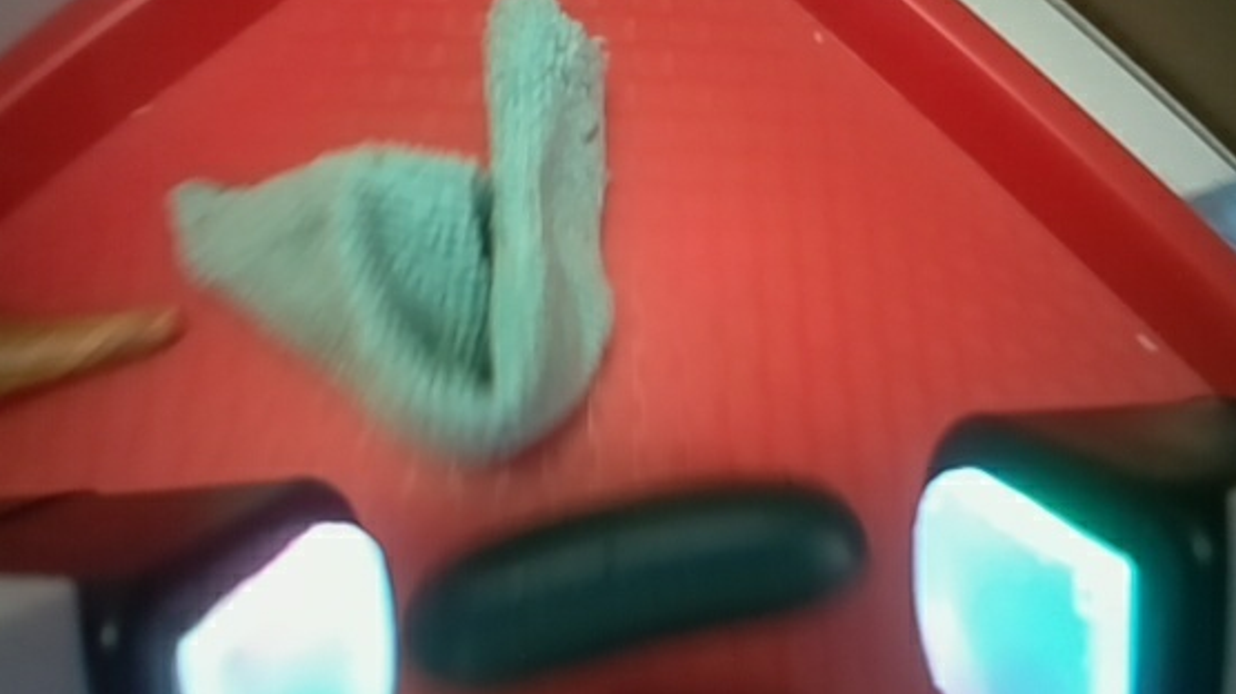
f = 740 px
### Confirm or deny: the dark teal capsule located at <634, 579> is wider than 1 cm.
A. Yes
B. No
A. Yes

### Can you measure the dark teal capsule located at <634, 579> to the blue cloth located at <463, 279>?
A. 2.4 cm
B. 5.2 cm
B. 5.2 cm

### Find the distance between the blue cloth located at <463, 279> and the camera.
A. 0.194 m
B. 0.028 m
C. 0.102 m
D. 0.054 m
C. 0.102 m

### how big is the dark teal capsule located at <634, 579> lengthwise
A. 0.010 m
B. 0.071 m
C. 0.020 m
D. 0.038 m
B. 0.071 m

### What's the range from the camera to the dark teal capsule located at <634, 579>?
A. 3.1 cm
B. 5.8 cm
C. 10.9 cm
C. 10.9 cm

